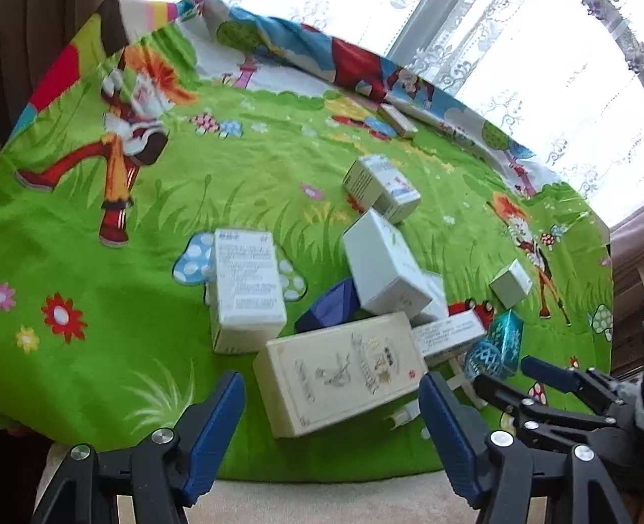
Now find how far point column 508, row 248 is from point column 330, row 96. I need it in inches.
14.2 inches

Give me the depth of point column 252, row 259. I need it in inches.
7.5 inches

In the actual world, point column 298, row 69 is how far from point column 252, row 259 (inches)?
17.4 inches

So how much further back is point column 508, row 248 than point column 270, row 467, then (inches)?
9.7 inches

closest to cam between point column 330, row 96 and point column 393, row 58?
point column 330, row 96

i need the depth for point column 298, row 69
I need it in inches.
18.6 inches

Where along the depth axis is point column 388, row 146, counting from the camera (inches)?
16.5 inches

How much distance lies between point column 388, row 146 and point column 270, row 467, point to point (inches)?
16.1 inches

